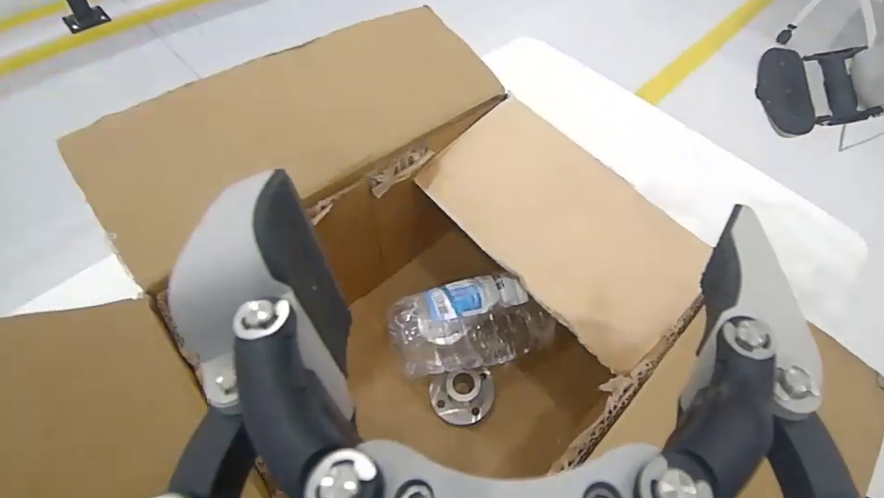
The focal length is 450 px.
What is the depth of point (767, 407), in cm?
7.4
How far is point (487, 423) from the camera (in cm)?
38.3
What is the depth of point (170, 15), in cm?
170.8
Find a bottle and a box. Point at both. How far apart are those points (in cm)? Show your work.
Bottle: at (471, 323), depth ≈ 38.6 cm
Box: at (29, 435), depth ≈ 18.2 cm
Gap across the image ≈ 18.1 cm
Depth gap = 38.6 - 18.2 = 20.4 cm
Straight-line distance = sqrt(gap across the image^2 + depth gap^2) = sqrt(18.1^2 + 20.4^2) = 27.3 cm
